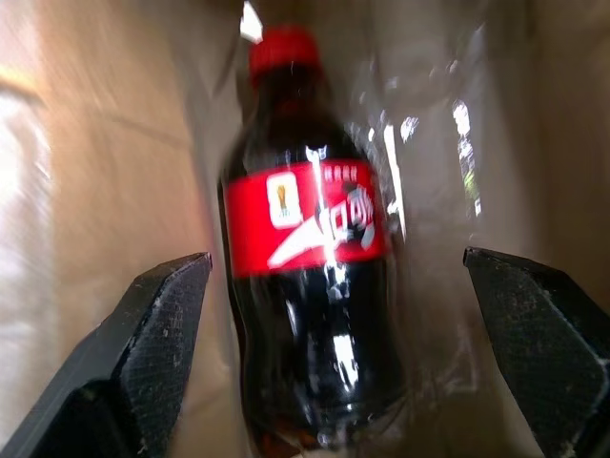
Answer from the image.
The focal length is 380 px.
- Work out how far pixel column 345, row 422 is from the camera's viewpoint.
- Roughly 11.5cm.
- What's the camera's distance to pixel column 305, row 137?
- I'd estimate 12.6cm.
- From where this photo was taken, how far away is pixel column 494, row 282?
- It's about 9.2cm away.
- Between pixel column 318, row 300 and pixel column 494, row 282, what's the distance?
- roughly 5.1cm
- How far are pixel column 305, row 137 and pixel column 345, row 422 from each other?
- That's roughly 9.1cm.
